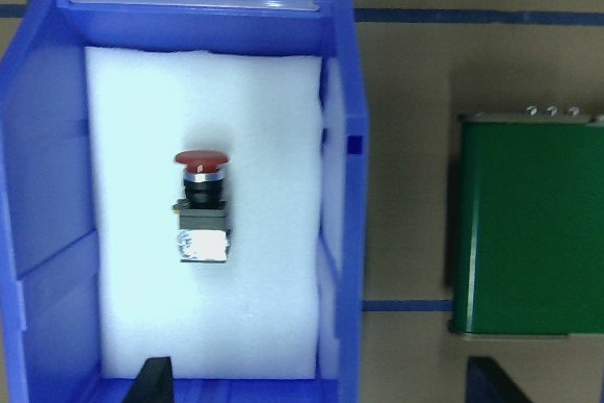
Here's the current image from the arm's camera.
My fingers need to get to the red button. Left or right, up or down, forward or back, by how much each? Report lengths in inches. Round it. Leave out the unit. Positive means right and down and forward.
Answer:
[-3, -2, 7]
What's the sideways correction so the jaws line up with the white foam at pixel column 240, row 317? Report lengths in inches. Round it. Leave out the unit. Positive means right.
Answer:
-2
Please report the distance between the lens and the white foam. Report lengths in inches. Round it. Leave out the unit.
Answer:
15
